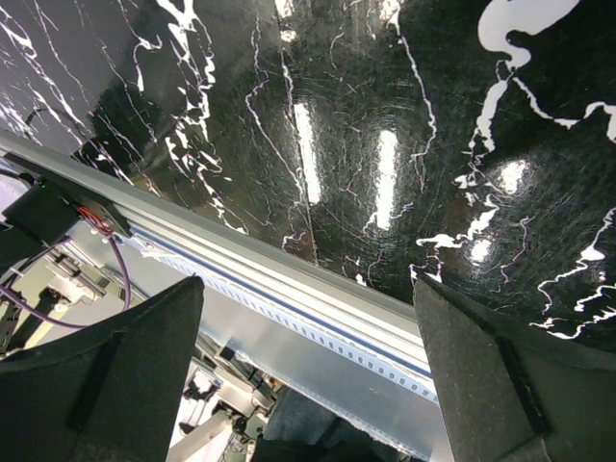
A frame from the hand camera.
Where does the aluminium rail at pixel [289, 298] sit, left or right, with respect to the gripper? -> Left for the aluminium rail at pixel [289, 298].
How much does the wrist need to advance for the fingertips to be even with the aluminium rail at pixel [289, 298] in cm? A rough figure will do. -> 10 cm from the fingertips.
